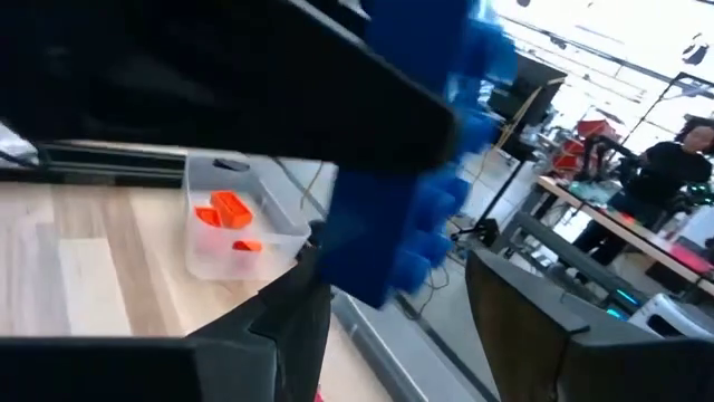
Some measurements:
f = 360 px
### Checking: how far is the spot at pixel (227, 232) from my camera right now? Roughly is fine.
Depth: 40 cm.

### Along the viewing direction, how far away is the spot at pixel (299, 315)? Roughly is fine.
It's about 8 cm away.

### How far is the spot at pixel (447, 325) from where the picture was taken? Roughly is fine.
Looks like 211 cm.

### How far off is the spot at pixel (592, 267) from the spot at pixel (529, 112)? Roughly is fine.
My estimate is 124 cm.

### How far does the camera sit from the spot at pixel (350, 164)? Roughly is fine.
The depth is 7 cm.

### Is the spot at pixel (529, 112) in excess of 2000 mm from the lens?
Yep.

